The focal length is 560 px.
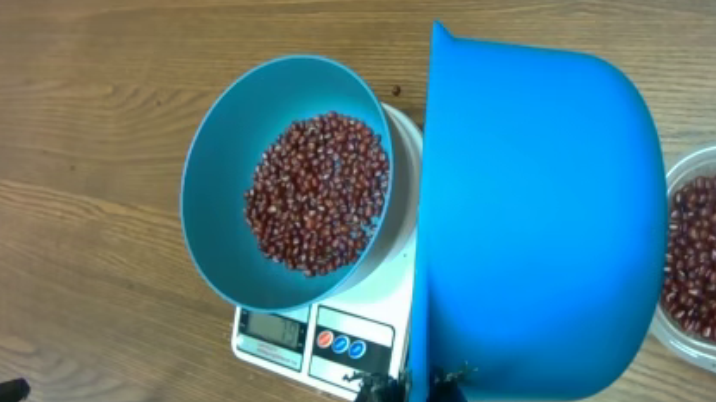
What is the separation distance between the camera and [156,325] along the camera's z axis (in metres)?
0.54

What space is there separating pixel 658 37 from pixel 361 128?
212mm

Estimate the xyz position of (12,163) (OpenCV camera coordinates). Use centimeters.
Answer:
(-39.6, -4.4, 69.7)

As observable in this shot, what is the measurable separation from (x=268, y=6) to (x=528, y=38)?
25.8 cm

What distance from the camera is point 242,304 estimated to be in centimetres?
36.1

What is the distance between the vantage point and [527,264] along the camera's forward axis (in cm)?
9.0

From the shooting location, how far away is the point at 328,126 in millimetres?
414

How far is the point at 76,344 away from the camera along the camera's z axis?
0.59m

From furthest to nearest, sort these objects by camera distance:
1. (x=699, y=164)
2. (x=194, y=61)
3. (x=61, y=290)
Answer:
1. (x=61, y=290)
2. (x=194, y=61)
3. (x=699, y=164)

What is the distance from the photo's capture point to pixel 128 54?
2.057ft

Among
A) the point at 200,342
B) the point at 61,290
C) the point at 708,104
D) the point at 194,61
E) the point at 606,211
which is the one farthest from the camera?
the point at 61,290

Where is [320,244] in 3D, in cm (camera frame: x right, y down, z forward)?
(-2.5, 3.1, 40.4)

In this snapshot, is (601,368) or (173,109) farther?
(173,109)

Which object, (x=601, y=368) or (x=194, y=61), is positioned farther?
(x=194, y=61)

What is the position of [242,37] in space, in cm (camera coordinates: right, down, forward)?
(-10.8, -15.6, 54.8)

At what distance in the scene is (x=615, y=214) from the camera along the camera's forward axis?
0.297 feet

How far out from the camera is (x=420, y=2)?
454 mm

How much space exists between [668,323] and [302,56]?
267 mm

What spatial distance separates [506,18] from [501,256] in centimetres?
36.6

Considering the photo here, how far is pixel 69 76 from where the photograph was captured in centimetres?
67.2

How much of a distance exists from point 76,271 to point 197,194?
10.71 inches

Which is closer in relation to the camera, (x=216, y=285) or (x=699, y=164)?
(x=699, y=164)

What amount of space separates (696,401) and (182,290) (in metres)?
0.42
